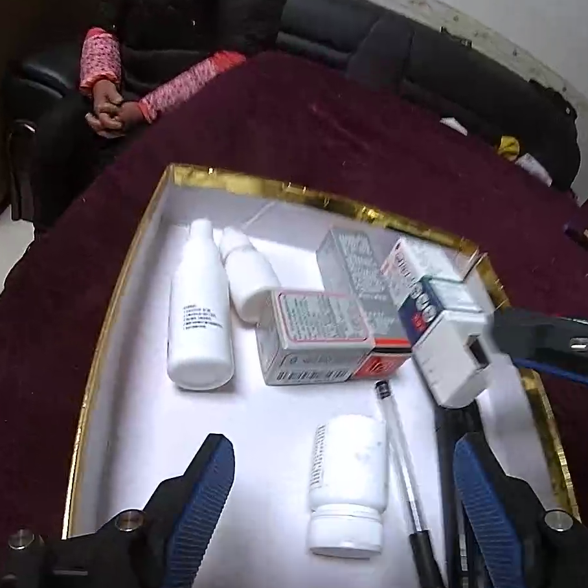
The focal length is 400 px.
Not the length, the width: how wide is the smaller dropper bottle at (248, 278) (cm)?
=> 2.4 centimetres
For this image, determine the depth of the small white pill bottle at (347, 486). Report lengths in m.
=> 0.153 metres
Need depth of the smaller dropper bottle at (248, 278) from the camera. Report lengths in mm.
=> 194 millimetres
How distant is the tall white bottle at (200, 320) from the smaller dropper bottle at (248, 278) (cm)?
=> 3.8 centimetres
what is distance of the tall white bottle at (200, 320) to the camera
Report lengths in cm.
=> 16.8 centimetres
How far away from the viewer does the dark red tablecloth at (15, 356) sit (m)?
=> 0.141 metres
